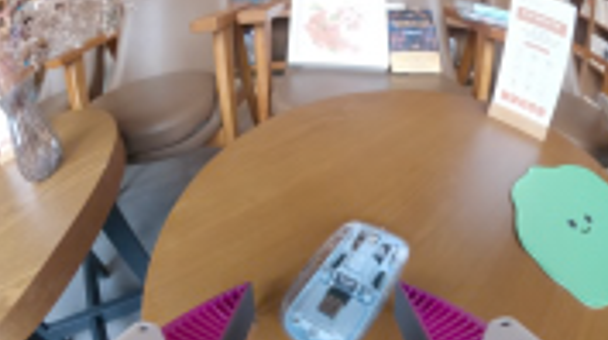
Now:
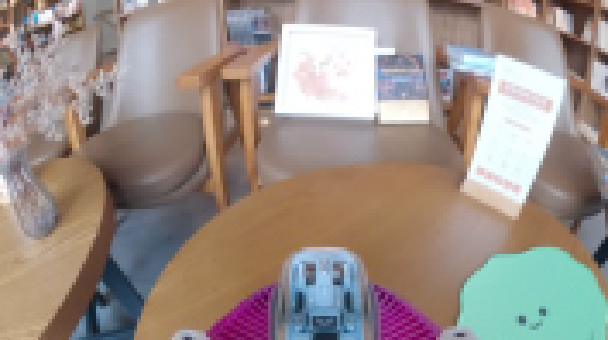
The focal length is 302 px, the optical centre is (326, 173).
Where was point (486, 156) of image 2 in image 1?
[509, 80]
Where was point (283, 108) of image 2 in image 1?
[296, 57]
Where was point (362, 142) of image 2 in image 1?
[378, 87]
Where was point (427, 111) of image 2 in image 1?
[438, 63]
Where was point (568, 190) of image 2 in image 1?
[581, 138]
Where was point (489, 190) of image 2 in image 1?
[515, 114]
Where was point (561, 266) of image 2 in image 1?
[592, 183]
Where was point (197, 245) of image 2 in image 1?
[225, 159]
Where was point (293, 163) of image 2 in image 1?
[311, 104]
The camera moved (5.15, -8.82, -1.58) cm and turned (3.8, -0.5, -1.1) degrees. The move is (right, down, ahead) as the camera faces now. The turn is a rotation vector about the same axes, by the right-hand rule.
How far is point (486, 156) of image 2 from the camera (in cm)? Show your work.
In image 1: (509, 80)
Lens distortion: too large to triangulate
Estimated depth: about 40.7 cm
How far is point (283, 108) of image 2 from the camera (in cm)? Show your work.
In image 1: (296, 57)
Lens distortion: too large to triangulate
Estimated depth: about 86.5 cm
